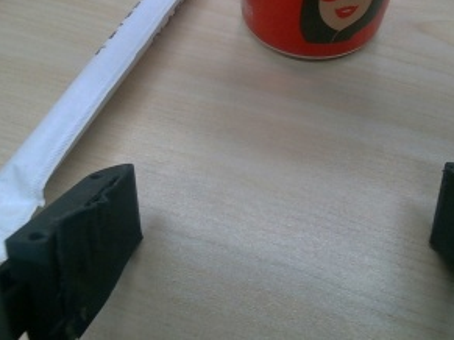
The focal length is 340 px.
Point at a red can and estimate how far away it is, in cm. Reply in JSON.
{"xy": [315, 7], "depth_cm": 11.0}
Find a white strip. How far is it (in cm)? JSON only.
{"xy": [11, 198], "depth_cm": 9.3}
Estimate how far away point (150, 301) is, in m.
0.09
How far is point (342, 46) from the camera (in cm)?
12.6
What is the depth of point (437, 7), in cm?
14.7
